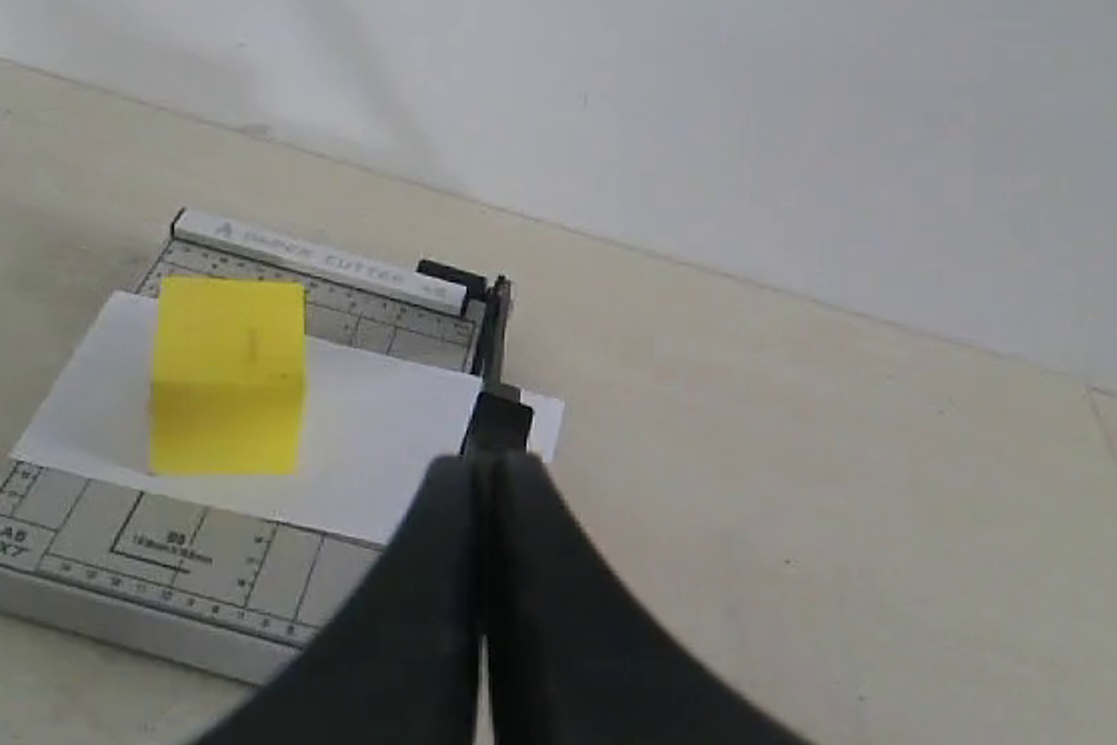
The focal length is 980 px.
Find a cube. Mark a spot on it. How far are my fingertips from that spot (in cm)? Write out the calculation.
Where the fingertips would meet: pixel (487, 521), depth ≈ 12.0 cm
Cube: pixel (229, 373), depth ≈ 39.8 cm
Ahead = object depth - fingertip depth = 39.8 - 12.0 = 27.8 cm
Right of the fingertips ≈ -10.5 cm
Down from the fingertips ≈ 1.4 cm
Straight-line distance = √(ahead² + right² + down²) = √(27.8² + (-10.5)² + 1.4²) = 29.7 cm
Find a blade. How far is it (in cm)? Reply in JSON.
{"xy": [495, 347], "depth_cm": 51.0}
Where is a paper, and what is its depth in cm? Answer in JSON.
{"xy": [385, 433], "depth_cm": 46.6}
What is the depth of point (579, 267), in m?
0.649
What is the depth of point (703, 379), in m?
0.592
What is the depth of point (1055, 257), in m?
0.625
